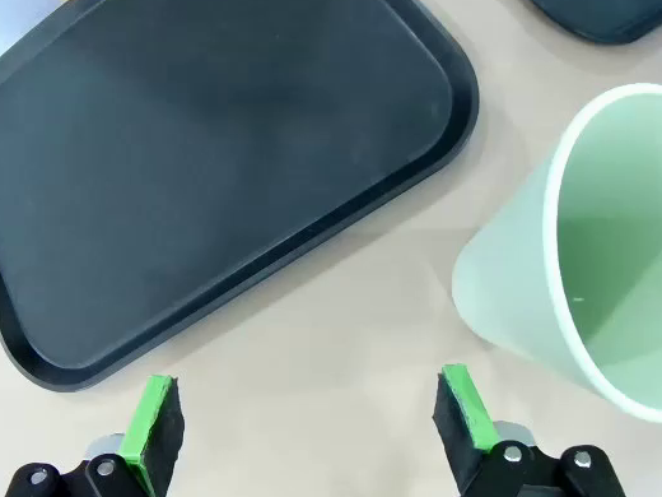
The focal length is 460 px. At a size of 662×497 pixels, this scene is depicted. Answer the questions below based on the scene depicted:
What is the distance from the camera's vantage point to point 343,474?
0.769 feet

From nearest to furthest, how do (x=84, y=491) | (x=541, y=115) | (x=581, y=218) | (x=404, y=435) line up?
1. (x=84, y=491)
2. (x=581, y=218)
3. (x=404, y=435)
4. (x=541, y=115)

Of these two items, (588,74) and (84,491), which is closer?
(84,491)

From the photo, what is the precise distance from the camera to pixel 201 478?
0.780 feet

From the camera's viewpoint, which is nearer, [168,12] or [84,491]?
[84,491]

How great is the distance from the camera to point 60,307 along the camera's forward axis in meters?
0.25

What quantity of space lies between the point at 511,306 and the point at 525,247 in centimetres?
3.0

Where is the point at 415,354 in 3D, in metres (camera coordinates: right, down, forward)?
(0.046, 0.057, 0.242)

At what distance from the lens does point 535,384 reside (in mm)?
235

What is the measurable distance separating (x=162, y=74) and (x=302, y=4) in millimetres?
102

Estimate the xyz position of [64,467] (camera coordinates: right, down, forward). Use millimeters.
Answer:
(-172, 143, 242)

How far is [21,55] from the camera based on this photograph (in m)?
0.28

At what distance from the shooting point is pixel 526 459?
8.9 cm

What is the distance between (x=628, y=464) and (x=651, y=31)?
298 millimetres

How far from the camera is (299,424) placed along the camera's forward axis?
24.0cm

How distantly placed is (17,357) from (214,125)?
0.20 meters

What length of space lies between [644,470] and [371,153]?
0.877ft

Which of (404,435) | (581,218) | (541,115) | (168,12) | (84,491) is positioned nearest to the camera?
(84,491)

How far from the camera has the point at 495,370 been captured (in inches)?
9.37

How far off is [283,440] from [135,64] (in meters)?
0.26

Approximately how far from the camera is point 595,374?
0.286ft

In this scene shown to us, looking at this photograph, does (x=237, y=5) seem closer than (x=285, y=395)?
No

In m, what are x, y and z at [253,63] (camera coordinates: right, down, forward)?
(-0.047, -0.115, 0.269)
